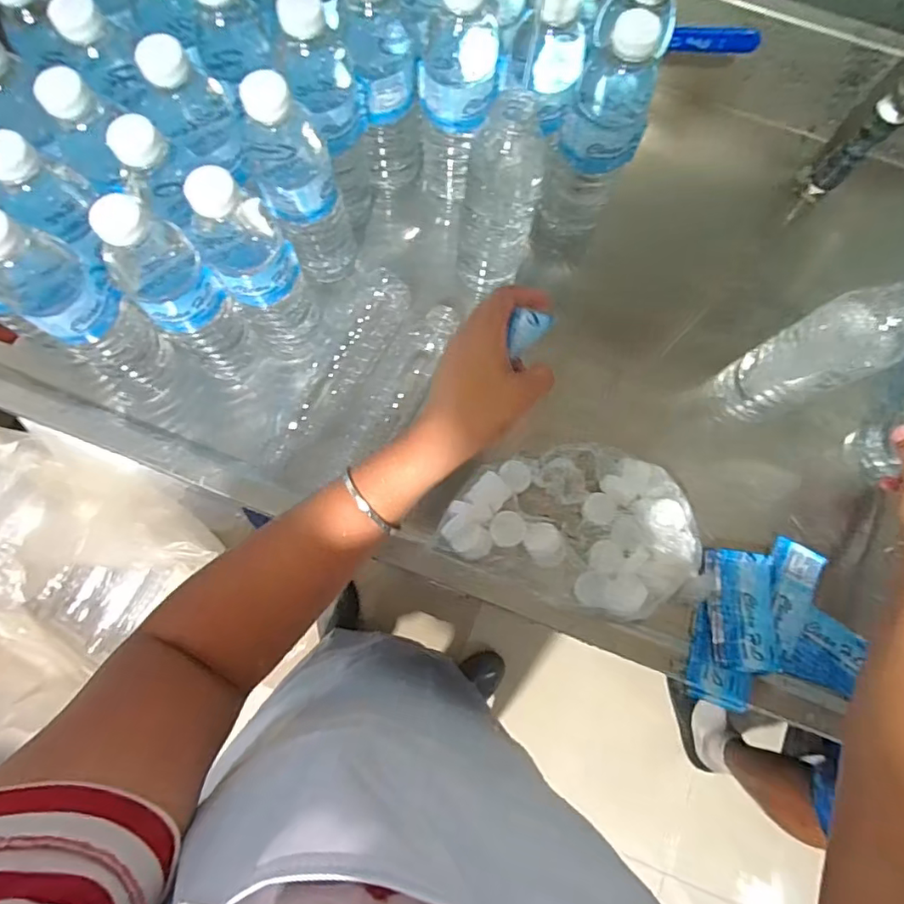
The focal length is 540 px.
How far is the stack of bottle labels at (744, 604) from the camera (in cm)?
47.2
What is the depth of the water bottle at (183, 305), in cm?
43.1
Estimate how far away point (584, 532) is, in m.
0.46
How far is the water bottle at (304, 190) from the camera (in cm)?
45.0
